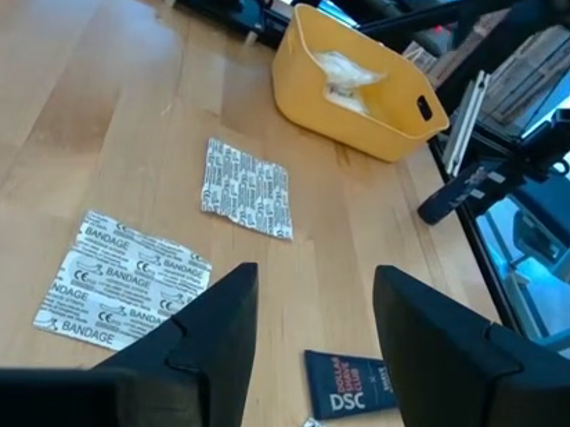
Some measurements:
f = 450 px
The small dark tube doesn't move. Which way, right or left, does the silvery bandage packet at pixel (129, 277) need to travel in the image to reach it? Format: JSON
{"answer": "right"}
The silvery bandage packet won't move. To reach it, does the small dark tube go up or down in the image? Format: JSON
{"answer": "up"}
